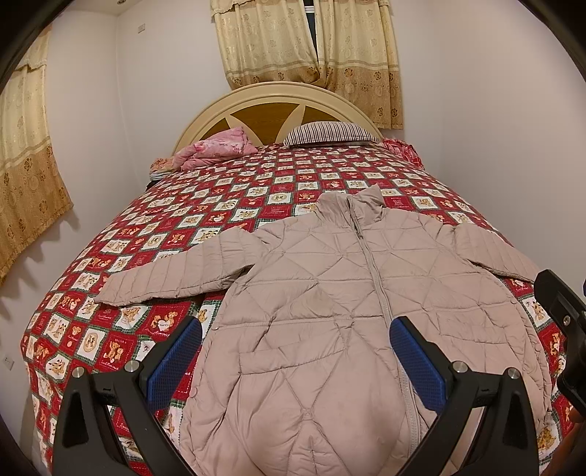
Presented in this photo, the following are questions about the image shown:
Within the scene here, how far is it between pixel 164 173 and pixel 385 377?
1.928 m

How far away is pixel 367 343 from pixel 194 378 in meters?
0.222

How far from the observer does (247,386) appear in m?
0.221

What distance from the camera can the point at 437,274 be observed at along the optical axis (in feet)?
1.152

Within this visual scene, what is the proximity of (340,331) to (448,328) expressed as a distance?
157mm

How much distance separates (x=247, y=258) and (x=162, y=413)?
1.035 ft

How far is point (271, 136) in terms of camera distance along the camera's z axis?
1688mm

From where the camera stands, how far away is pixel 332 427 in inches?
6.77

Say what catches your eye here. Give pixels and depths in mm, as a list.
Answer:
- striped pillow (330, 134): 1371 mm
- beige quilted puffer jacket (330, 293): 342 mm
- red patchwork bedspread (220, 205): 743 mm
- arched headboard (278, 99): 1500 mm

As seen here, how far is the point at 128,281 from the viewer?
42.8cm

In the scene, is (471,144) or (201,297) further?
(471,144)

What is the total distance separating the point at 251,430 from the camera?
0.584 feet

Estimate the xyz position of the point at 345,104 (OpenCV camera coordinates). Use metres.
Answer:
(0.407, -1.200, 1.510)

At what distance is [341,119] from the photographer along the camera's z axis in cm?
159.0

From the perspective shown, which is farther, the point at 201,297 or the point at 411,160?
the point at 411,160

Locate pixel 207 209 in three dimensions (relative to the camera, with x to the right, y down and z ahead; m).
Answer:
(-0.307, -0.150, 0.735)

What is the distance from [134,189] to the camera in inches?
72.61
